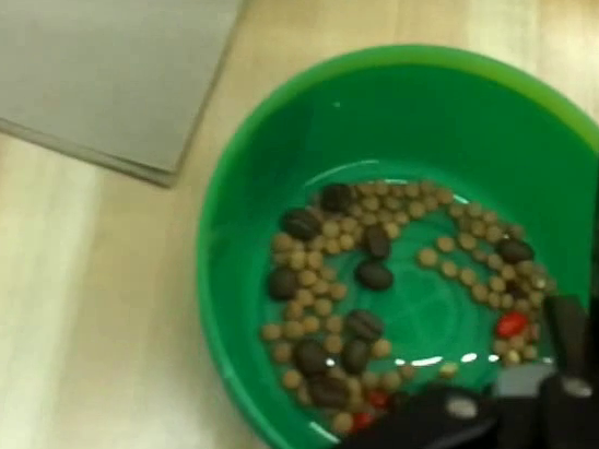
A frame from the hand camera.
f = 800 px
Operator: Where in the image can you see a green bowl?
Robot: [446, 118]
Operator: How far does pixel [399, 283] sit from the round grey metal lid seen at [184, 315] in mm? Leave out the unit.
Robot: Not in view
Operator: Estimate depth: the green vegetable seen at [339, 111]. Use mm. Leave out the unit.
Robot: Not in frame
